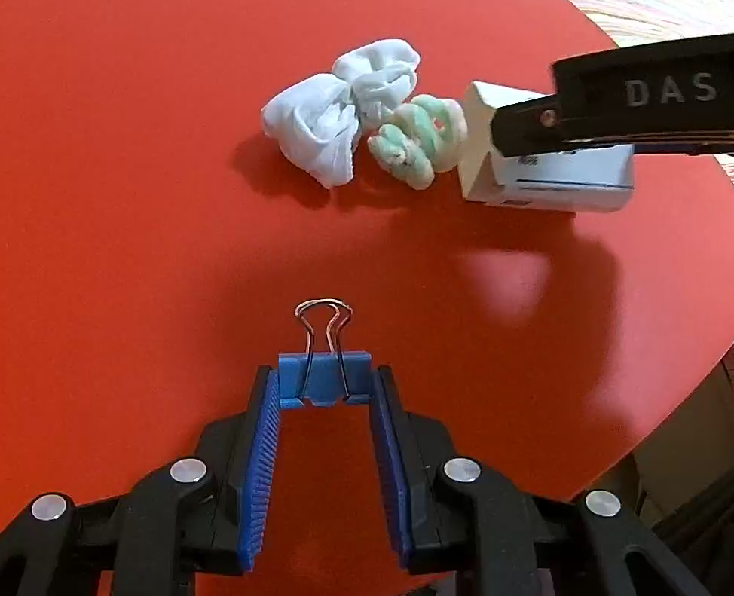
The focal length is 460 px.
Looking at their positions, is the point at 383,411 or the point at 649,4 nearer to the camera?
the point at 383,411

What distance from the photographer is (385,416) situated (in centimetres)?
10.0

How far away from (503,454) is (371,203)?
4.44 inches

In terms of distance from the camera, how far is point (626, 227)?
0.718 feet

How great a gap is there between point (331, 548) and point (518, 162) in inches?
5.90

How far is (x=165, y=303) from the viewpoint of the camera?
0.154 m

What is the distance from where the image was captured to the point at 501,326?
0.580ft

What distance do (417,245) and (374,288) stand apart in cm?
2.8

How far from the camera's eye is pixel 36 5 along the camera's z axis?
22.4 centimetres

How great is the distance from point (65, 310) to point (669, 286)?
27.8 cm

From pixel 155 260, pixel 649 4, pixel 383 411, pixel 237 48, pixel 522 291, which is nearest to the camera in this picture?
pixel 383 411

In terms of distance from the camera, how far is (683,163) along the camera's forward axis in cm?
26.6

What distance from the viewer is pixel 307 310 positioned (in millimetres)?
164

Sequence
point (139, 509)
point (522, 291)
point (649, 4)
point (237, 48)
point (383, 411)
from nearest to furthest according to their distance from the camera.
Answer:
point (139, 509) < point (383, 411) < point (522, 291) < point (237, 48) < point (649, 4)

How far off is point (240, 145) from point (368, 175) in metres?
0.059

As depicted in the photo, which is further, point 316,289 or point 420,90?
point 420,90

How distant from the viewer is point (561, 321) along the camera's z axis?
0.184 meters

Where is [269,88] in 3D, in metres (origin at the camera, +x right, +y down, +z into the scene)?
(-0.048, -0.105, 0.212)

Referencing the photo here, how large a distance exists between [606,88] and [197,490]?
0.117 m

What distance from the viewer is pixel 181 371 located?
146 millimetres

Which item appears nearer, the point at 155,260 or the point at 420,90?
the point at 155,260

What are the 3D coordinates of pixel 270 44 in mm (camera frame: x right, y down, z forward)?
(-53, -143, 230)

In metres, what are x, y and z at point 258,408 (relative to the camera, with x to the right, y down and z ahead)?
(-0.024, 0.025, 0.101)
